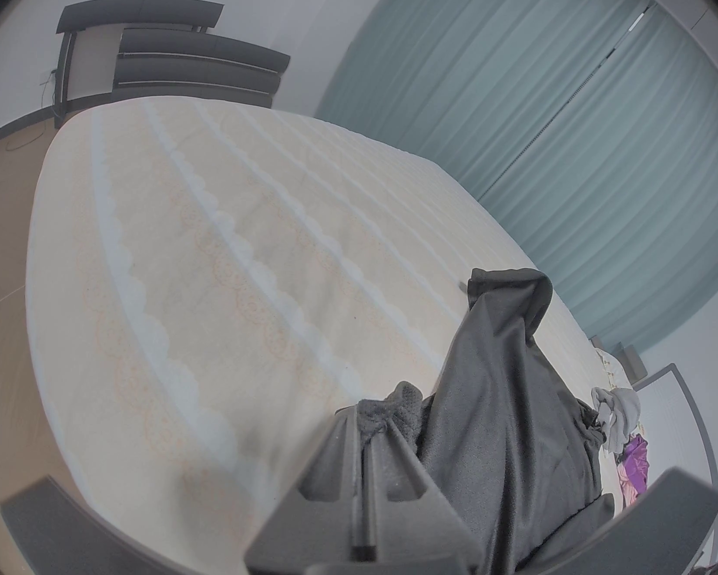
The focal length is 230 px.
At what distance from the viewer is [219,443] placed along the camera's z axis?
7.9 centimetres

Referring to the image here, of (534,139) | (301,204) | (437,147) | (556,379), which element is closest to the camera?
(301,204)

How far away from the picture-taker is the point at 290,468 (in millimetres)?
87

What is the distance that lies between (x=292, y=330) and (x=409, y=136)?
1.790m

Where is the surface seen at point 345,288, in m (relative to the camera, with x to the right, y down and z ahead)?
(-0.011, 0.000, 0.180)

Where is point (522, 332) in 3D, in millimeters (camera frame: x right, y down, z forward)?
(215, 57, 252)

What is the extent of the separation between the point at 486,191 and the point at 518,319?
4.567 feet

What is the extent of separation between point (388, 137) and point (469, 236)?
1.502 metres

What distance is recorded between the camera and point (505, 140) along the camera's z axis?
1.107 m

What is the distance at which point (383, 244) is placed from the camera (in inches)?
9.80

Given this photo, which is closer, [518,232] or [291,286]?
[291,286]

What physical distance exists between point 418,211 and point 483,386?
1.017ft

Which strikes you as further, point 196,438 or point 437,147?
point 437,147

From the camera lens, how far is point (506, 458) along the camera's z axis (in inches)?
5.53

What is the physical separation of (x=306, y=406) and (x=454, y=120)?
1.764m

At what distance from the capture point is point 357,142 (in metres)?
0.511

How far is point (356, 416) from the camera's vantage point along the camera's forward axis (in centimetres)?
8.0

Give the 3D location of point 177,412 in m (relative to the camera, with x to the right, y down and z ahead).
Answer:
(-0.084, 0.057, 0.078)

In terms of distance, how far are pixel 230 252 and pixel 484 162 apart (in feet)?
5.329

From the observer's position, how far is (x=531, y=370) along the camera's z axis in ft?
0.831

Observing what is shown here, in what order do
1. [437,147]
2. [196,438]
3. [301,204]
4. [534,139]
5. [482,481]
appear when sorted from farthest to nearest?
[437,147] > [534,139] > [301,204] > [482,481] > [196,438]

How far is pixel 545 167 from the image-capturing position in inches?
40.37

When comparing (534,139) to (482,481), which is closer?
(482,481)
